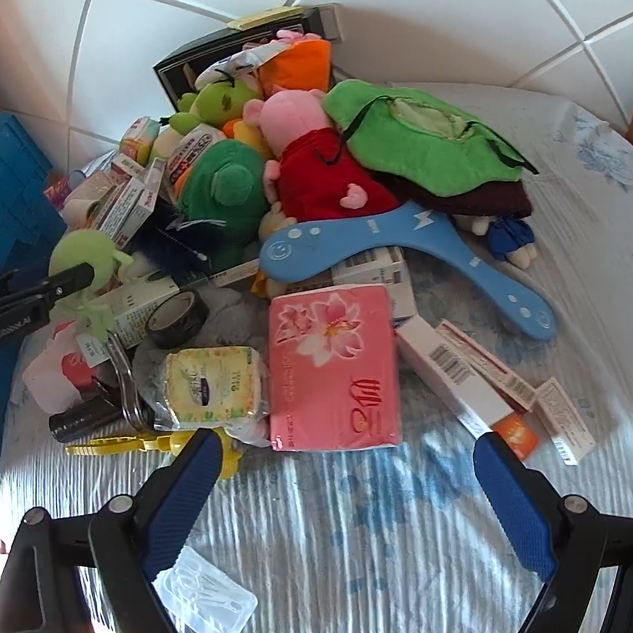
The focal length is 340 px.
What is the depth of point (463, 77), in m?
0.488
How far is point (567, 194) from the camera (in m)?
0.337
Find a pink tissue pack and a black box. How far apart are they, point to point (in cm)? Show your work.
Pink tissue pack: at (332, 340), depth ≈ 23.6 cm
Black box: at (177, 72), depth ≈ 39.0 cm
Difference in the image plane ≈ 52.6 cm
Depth difference = 39.0 - 23.6 = 15.4 cm
Straight-line distance = √(difference in the image plane² + depth difference²) = √(52.6² + 15.4²) = 54.8 cm
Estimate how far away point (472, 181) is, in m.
0.271
